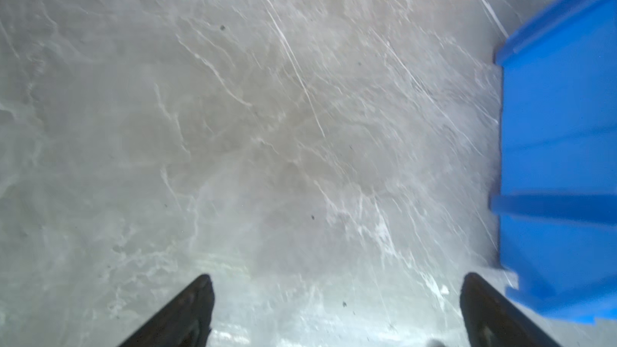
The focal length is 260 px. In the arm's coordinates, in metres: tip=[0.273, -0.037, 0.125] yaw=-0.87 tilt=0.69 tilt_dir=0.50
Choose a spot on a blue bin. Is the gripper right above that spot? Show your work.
Blue bin: at (603, 206)
Spot straight below the gripper: (316, 242)
Offset right in the image ≈ 0.150 m
Offset up in the image ≈ 0.026 m
Image right, in the arm's axes = (cos(yaw), sin(yaw)) = (cos(-0.87), sin(-0.87)) = (0.645, -0.764)
Image up, in the arm's axes = (-sin(yaw), cos(yaw)) = (0.764, 0.645)
Move = offset right × image right + offset up × image up = 0.150 × (0.645, -0.764) + 0.026 × (0.764, 0.645) = (0.117, -0.098) m
Goal = tip + move = (0.273, -0.037) + (0.117, -0.098) = (0.390, -0.135) m
Length of the move = √(0.117² + (-0.098)²) = 0.153 m
Lined up (within 0.02 m)? 0.153 ≥ 0.02, so no
